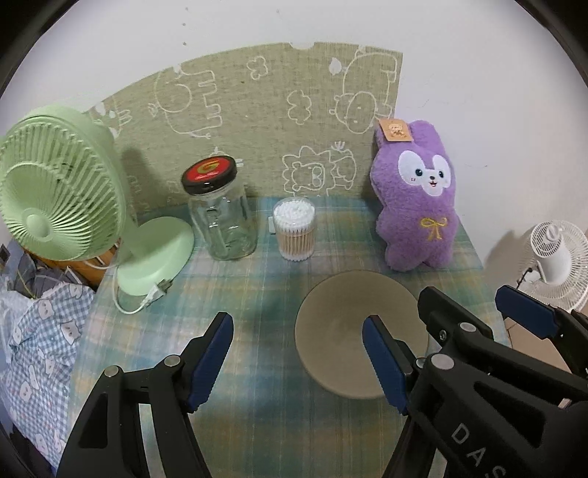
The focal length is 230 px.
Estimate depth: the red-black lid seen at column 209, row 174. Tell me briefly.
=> 23.5 cm or so.
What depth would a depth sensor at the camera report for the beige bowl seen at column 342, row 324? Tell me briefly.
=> Its depth is about 22.4 cm.
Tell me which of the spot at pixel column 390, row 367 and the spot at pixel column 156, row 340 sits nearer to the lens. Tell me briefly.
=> The spot at pixel column 390, row 367 is nearer.
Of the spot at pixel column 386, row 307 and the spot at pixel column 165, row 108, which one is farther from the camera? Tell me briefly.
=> The spot at pixel column 165, row 108 is deeper.
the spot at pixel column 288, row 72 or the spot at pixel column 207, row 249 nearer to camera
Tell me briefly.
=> The spot at pixel column 288, row 72, it seems.
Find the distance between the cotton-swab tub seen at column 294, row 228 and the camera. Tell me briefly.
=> Close to 27.5 cm.
